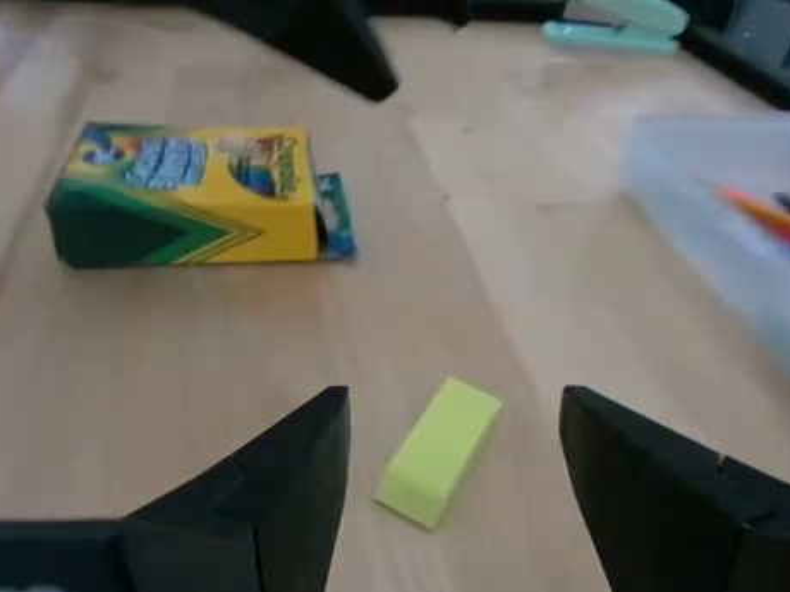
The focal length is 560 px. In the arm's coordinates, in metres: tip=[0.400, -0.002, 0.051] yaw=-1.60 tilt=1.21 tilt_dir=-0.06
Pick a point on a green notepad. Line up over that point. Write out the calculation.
Green notepad: pixel (426, 469)
Where the gripper would land: (421, 547)
Offset right in the image ≈ 0.001 m
Offset up in the image ≈ 0.021 m
Image right, in the arm's axes = (cos(yaw), sin(yaw)) = (cos(-1.60), sin(-1.60)) = (-0.029, -1.000)
Image up, in the arm's axes = (-sin(yaw), cos(yaw)) = (1.000, -0.029)
Move = offset right · image right + offset up · image up = 0.001 · (-0.029, -1.000) + 0.021 · (1.000, -0.029) = (0.021, -0.002) m
New position = tip + move = (0.400, -0.002) + (0.021, -0.002) = (0.421, -0.004) m
Length of the move = √(0.021² + (-0.002)²) = 0.021 m
Lined up to begin with (within 0.02 m)? 0.021 ≥ 0.02, so no
